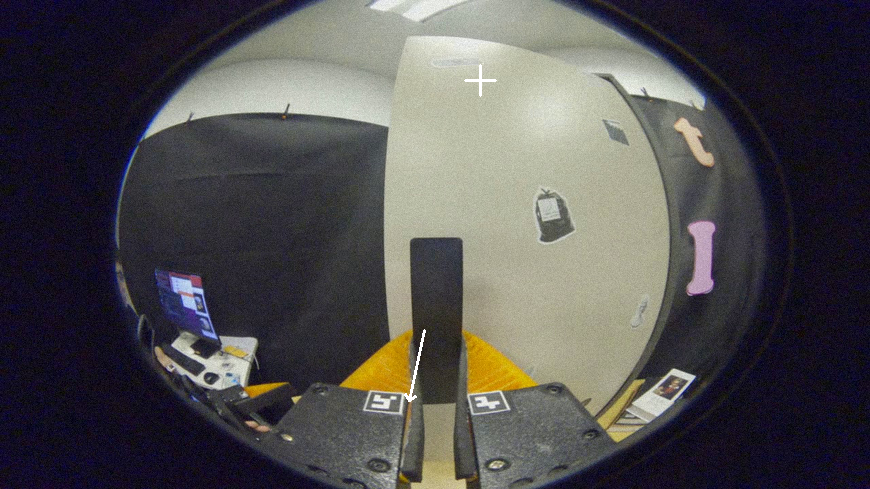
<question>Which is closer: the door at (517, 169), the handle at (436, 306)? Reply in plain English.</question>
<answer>I'd say the handle.</answer>
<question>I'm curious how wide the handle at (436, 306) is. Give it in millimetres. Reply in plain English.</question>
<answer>Looks like 28mm.</answer>
